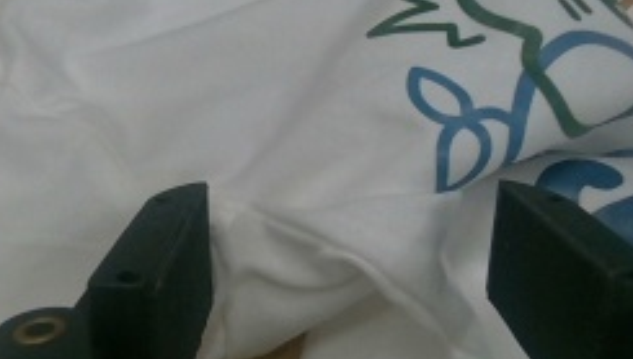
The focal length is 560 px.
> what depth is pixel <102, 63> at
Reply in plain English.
It's about 172 mm away.
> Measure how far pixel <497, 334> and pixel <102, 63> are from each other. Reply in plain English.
Approximately 136 mm.
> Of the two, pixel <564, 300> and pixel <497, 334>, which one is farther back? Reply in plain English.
Pixel <497, 334> is the farther one.
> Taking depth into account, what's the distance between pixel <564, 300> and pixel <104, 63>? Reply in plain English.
About 146 mm, straight-line.
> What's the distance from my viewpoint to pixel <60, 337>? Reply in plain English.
Approximately 66 mm.
